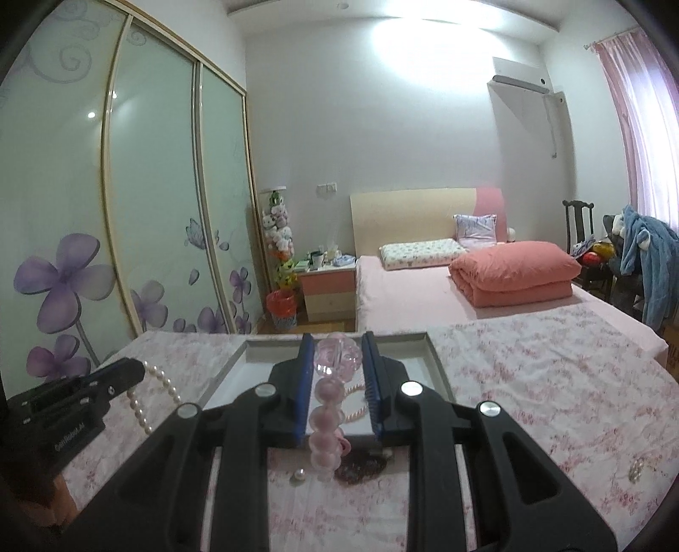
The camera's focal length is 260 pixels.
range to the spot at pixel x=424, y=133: 204.1 cm
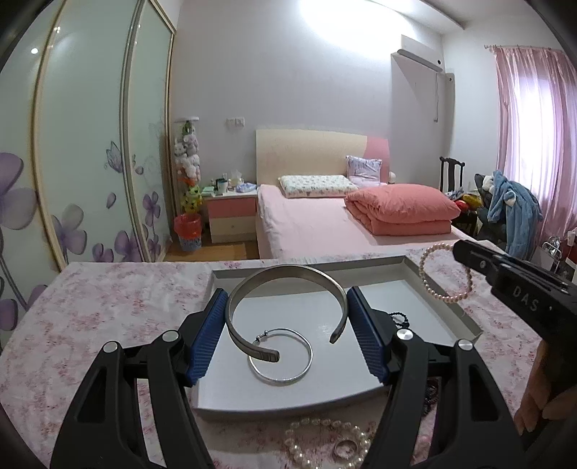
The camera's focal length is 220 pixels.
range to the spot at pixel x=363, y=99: 202.9 cm
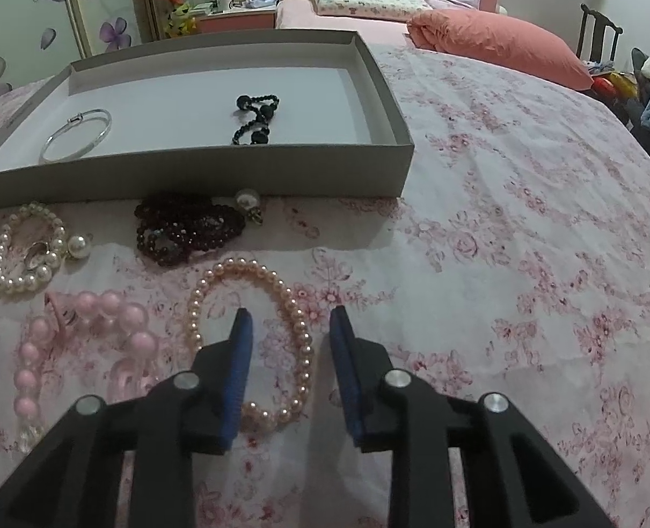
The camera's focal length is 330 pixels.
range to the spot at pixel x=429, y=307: 13.9 cm
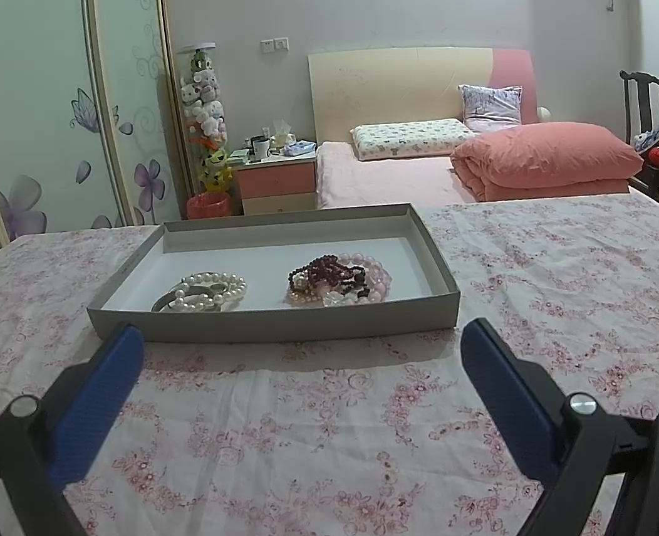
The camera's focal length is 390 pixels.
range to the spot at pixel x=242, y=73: 211.2 cm
